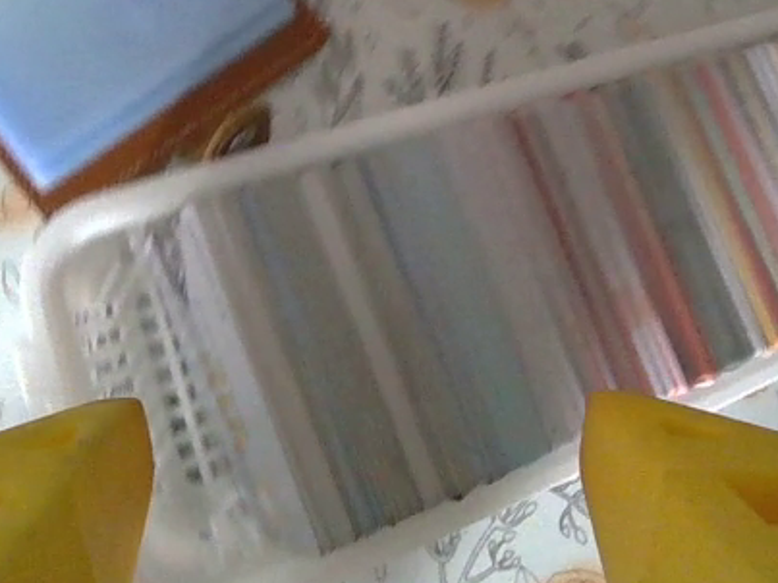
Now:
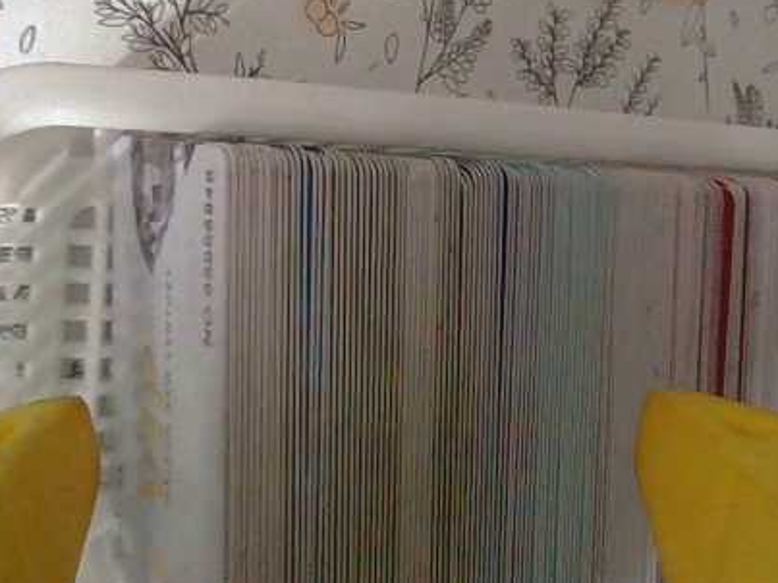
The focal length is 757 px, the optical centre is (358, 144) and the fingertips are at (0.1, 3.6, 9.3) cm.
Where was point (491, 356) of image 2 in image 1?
[400, 277]
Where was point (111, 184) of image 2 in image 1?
[151, 272]
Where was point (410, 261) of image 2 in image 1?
[324, 234]
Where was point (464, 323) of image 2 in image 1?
[374, 264]
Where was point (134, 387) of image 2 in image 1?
[212, 394]
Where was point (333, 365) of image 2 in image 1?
[303, 311]
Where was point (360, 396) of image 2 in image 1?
[327, 326]
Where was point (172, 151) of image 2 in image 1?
[172, 225]
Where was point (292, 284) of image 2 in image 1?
[261, 274]
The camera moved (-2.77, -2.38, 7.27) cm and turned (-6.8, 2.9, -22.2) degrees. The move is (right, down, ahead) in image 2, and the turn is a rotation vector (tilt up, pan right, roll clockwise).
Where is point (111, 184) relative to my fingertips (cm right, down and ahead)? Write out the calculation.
In image 1: (151, 272)
Lens distortion: small
With the camera's turn undone = (151, 272) rotated by (6.8, -2.9, 22.2) degrees = (95, 89)
Disparity in y = 89 - 184 = -95 px
Pixels from centre = 89 - 144 = -55 px
Depth = (focal length × move down - pixels from centre × move ahead) / disparity = (757 × (-2.38) - (-55) × 7.27) / (-95) = (-1801.66 - (-399.85)) / (-95) = -1401.81 / (-95) = 14.8 cm
Right of the camera = (x - centre x) × depth / focal length = (111 - 358) × 14.8 / 757 = -4.8 cm
Down from the camera = (y - centre y) × depth / focal length = (184 - 144) × 14.8 / 757 = 0.8 cm
Offset = (right, down, depth) - fingertips = (-4.8, 0.8, 14.8) - (0.1, 3.6, 9.3) = (-4.9, -2.8, 5.5) cm
Would the fingertips close on that exact spot? no
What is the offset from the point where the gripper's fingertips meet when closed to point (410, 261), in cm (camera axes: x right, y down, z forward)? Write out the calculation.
In image 1: (324, 234)
Lens distortion: small
With the camera's turn undone = (324, 234) rotated by (6.8, -2.9, 22.2) degrees = (272, 119)
Disparity in y = 119 - 261 = -142 px
Pixels from centre = 119 - 144 = -25 px
Depth = (focal length × move down - pixels from centre × move ahead) / disparity = (757 × (-2.38) - (-25) × 7.27) / (-142) = (-1801.66 - (-181.75)) / (-142) = -1619.91 / (-142) = 11.4 cm
Right of the camera = (x - centre x) × depth / focal length = (410 - 358) × 11.4 / 757 = 0.8 cm
Down from the camera = (y - centre y) × depth / focal length = (261 - 144) × 11.4 / 757 = 1.8 cm
Offset = (right, down, depth) - fingertips = (0.8, 1.8, 11.4) - (0.1, 3.6, 9.3) = (0.7, -1.8, 2.1) cm
Would the fingertips close on that exact spot? no
